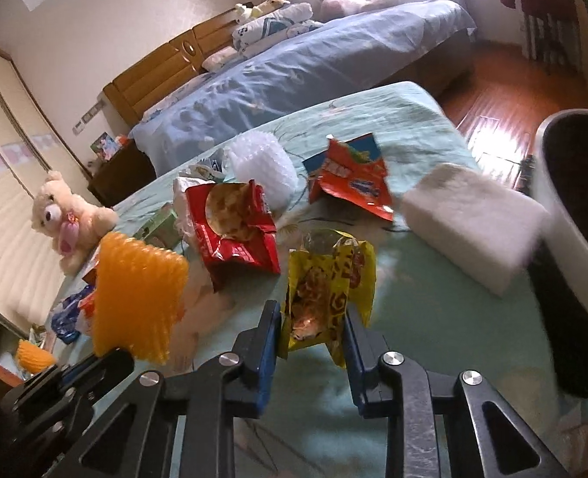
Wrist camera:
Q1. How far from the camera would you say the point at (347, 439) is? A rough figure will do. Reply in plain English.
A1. Somewhere near 10 centimeters.

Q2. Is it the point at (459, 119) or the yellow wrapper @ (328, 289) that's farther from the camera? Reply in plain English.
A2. The point at (459, 119).

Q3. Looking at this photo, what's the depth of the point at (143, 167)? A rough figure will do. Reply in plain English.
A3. The point at (143, 167) sits about 192 centimeters away.

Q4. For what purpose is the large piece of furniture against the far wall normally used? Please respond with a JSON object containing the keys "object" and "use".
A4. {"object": "bed", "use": "sleeping or resting"}

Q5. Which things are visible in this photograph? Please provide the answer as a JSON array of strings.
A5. ["table", "crumpled wrappers", "white box-like object", "orange object", "teddy bear", "bed", "black gripper", "round container"]

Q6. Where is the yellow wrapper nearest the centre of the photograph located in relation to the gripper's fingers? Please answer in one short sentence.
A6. The yellow wrapper is between the two black fingers of the gripper.

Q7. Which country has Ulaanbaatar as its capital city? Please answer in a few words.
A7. Mongolia

